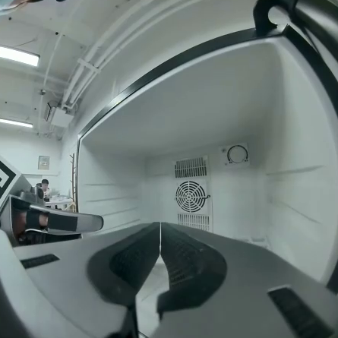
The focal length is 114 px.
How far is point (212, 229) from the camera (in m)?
0.24
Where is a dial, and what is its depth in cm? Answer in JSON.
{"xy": [236, 154], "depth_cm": 23.0}
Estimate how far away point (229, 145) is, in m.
0.24
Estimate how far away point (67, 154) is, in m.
2.73
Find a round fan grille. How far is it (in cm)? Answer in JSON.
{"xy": [191, 196], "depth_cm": 27.7}
